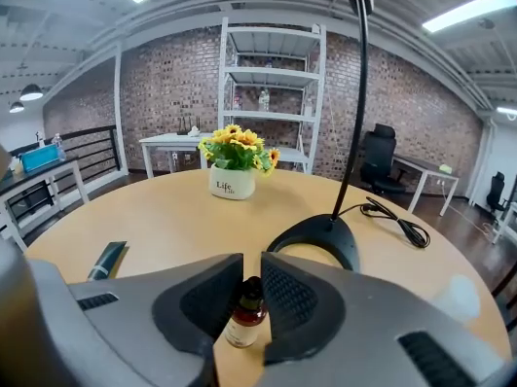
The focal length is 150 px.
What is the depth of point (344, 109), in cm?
180.4
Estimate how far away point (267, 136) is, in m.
2.06
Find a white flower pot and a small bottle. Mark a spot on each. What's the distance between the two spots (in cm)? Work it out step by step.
White flower pot: at (232, 185), depth ≈ 36.1 cm
Small bottle: at (249, 314), depth ≈ 9.4 cm
Gap across the image ≈ 10.9 cm
Depth gap = 36.1 - 9.4 = 26.7 cm
Distance = √(gap across the image² + depth gap²) = √(10.9² + 26.7²) = 28.8 cm
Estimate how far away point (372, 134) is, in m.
1.63
